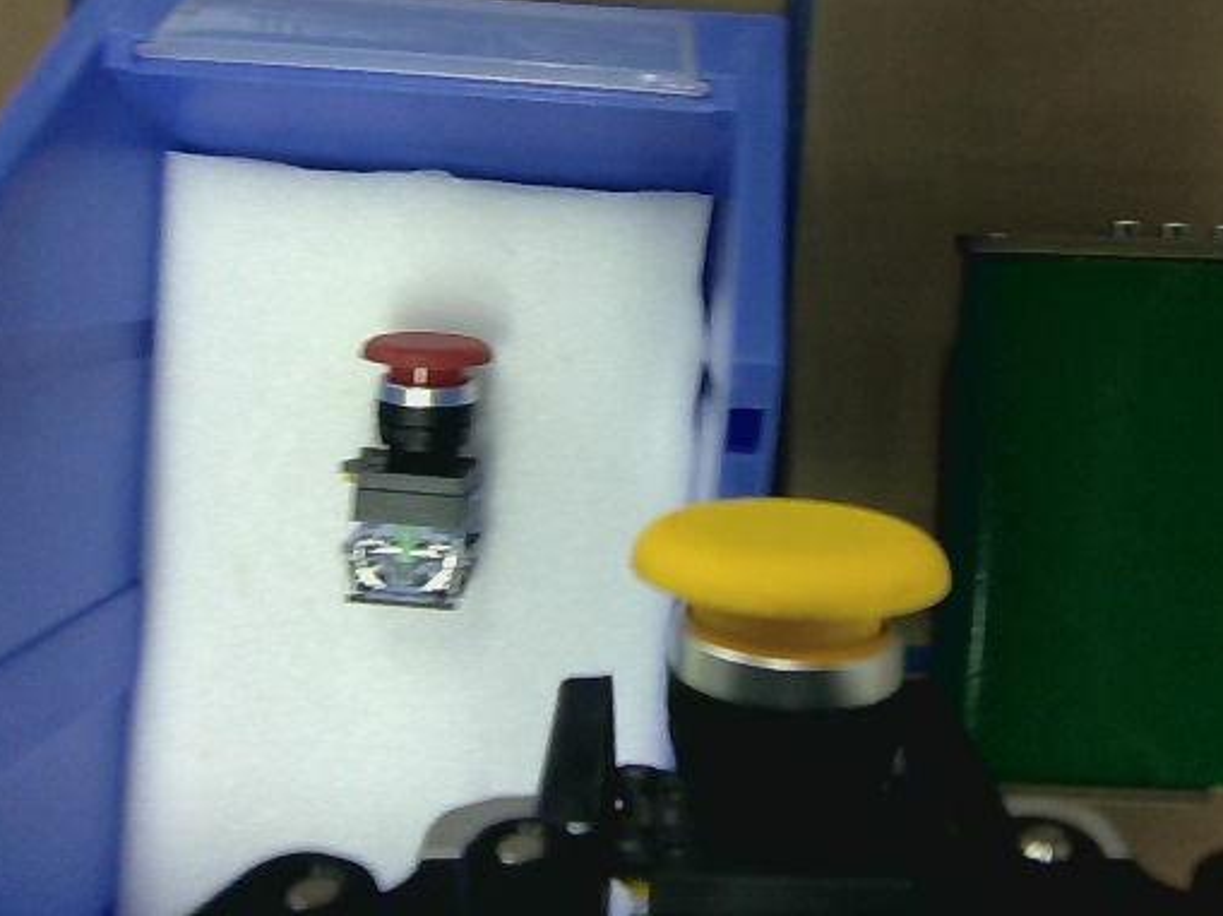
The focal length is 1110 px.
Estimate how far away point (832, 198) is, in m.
0.368
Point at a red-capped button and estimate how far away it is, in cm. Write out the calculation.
Location: (421, 357)
Opposite edges: (368, 359), (491, 359)
Span in the image = 491 - 368 = 123 px
Actual span ≈ 3.6 cm
Distance = focal length × actual span / span in the image = 1110 × 3.6 / 123 = 32.5 cm
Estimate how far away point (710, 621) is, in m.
0.135
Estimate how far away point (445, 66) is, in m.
0.301
